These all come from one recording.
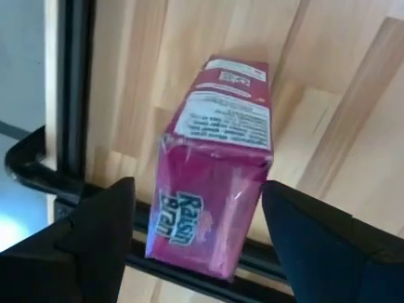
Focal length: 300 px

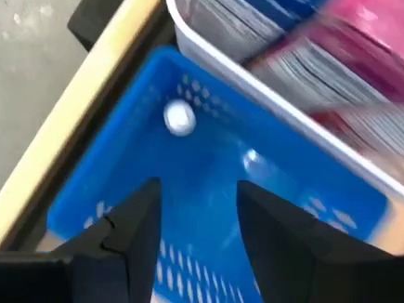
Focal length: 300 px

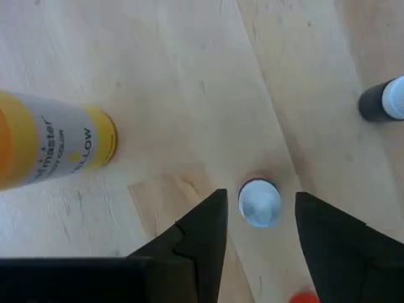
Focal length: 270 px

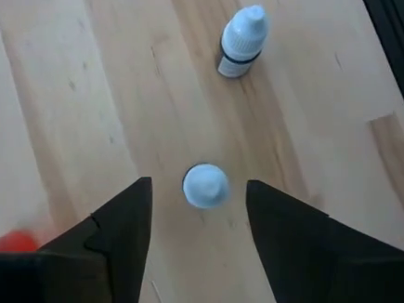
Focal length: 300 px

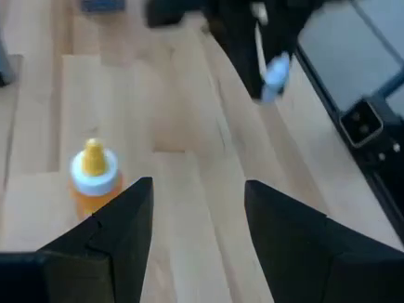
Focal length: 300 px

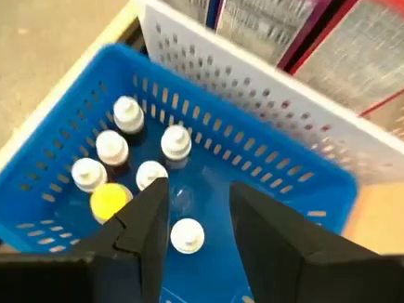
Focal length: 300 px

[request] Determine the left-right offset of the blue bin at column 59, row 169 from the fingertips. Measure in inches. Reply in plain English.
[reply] Taken left-right from the claw, the blue bin at column 59, row 169 is located 3.0 in to the left.
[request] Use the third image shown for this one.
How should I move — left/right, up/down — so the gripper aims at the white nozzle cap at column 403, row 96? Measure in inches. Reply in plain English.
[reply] Aligning the claw with the white nozzle cap at column 403, row 96 in the end effector's frame takes 2.1 in to the right and 1.6 in up.
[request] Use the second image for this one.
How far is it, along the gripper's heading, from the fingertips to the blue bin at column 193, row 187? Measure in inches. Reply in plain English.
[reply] The gripper's remaining advance to be level with the blue bin at column 193, row 187 is 3.5 in.
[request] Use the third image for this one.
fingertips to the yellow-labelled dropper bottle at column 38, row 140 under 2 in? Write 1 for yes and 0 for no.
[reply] 0
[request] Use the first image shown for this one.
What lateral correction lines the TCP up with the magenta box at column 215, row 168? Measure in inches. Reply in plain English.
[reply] The TCP must translate sideways to align with the magenta box at column 215, row 168, by 0.2 in to the right.
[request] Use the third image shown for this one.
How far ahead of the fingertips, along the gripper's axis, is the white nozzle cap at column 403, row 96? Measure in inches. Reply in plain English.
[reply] Only counting the approach direction, the white nozzle cap at column 403, row 96 is forward of the fingertip plane by 0.4 in.
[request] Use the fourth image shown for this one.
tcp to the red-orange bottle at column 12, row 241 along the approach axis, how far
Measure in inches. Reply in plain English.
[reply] Measured along the approach axis, the fingertips are short of the red-orange bottle at column 12, row 241 by 0.8 in.
